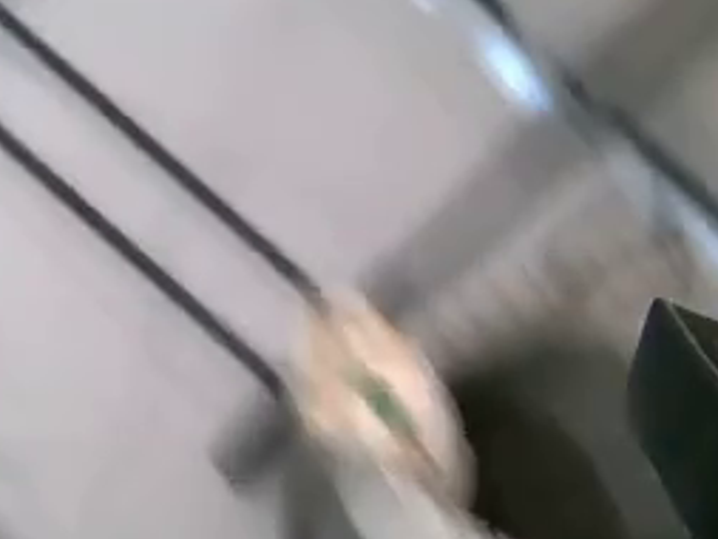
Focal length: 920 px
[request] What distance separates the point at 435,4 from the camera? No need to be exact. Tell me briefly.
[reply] Relative to the camera, the point at 435,4 sits at a depth of 160 centimetres.
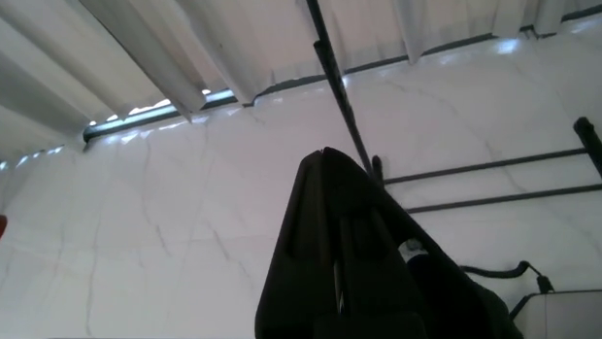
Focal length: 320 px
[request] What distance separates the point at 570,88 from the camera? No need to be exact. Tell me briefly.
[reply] Relative to the camera, the point at 570,88 sits at a depth of 122 centimetres.
